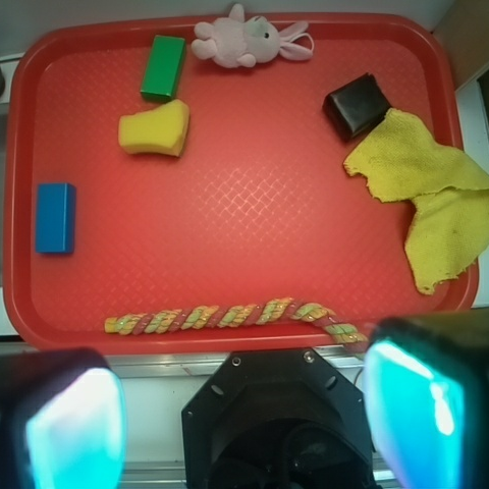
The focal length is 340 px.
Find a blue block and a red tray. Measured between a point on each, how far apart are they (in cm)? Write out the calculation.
Blue block: pixel (56, 218), depth ≈ 29.2 cm
Red tray: pixel (242, 245), depth ≈ 30.6 cm
Difference across the image ≈ 16.7 cm
Depth difference = 30.6 - 29.2 = 1.4 cm
Total distance = √(difference across the image² + depth difference²) = √(16.7² + 1.4²) = 16.8 cm
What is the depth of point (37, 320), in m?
0.290
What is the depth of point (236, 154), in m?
0.315
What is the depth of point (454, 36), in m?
0.304
